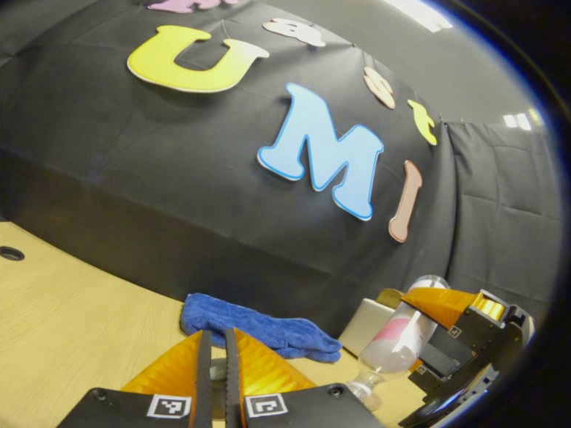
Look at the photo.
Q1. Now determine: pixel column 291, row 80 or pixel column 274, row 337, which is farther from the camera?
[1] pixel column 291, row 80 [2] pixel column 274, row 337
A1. 1

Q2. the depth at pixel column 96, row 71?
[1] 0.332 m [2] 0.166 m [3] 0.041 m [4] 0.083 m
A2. 1

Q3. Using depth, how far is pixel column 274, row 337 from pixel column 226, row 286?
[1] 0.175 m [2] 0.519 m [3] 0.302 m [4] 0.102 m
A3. 1

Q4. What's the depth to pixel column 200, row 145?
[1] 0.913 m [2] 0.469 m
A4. 2

